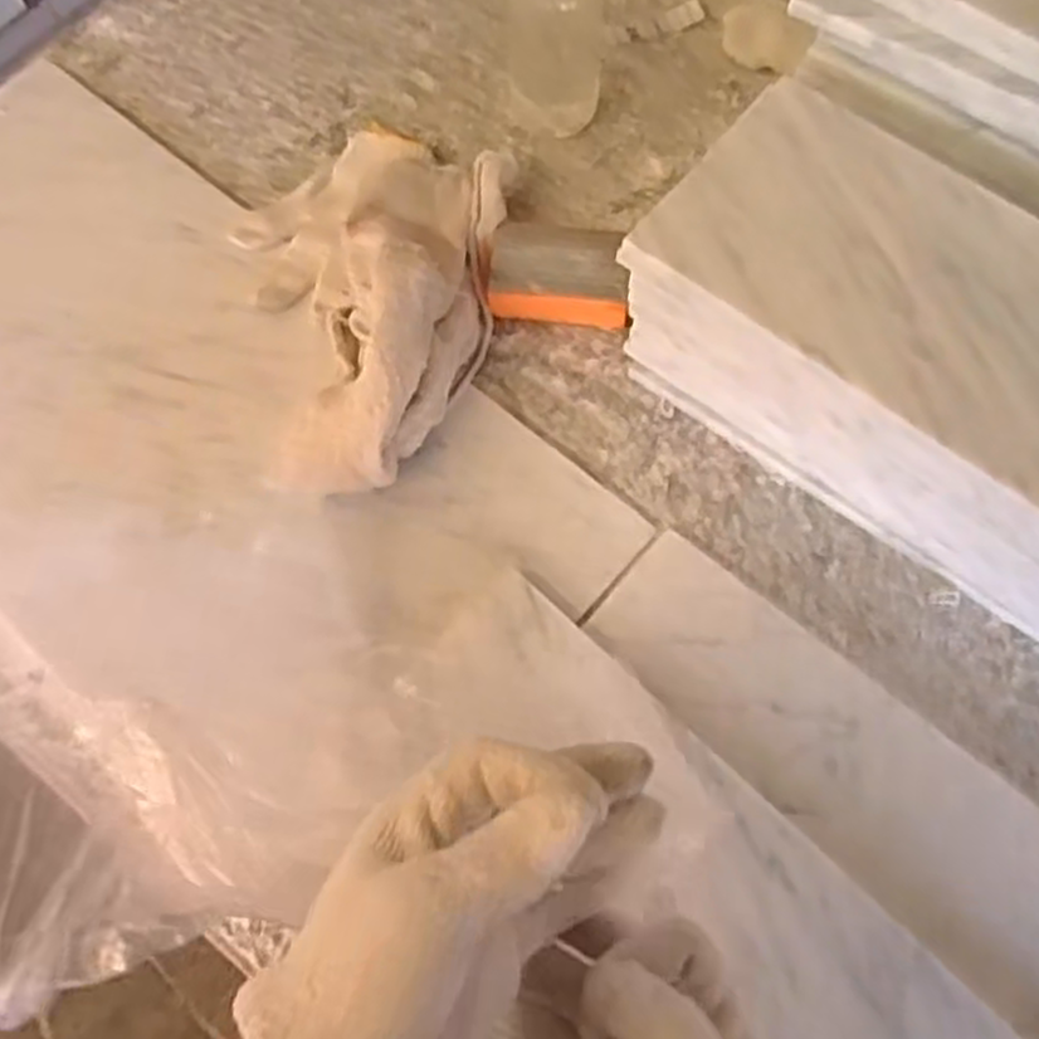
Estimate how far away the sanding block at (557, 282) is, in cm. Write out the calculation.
Opposite edges: (489, 276), (628, 276)
True size: about 9.4 cm
Apparent size = 628 - 489 = 139 px
Focal length: about 980 px
Depth = focal length * true size / apparent size = 980 * 9.4 / 139 = 66.3 cm
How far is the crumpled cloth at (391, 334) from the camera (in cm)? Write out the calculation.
Opposite edges: (368, 130), (368, 490)
True size: about 23.2 cm
Apparent size = 490 - 130 = 360 px
Depth = focal length * true size / apparent size = 980 * 23.2 / 360 = 63.2 cm
